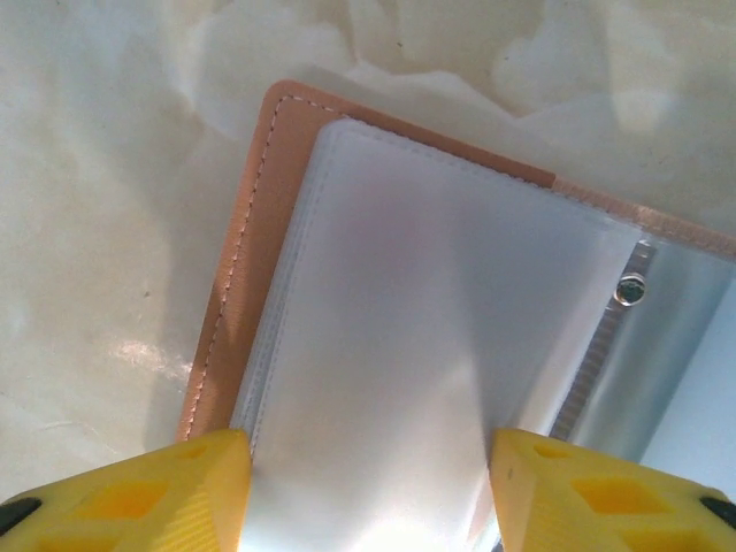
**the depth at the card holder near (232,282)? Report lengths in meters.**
0.094 meters

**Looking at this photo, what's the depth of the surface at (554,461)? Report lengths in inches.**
2.9 inches

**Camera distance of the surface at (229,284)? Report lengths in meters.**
0.094 meters

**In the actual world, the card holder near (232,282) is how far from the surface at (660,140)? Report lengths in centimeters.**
9.2 centimeters

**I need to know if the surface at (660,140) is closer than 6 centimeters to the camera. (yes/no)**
no

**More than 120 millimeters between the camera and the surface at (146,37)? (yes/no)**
no

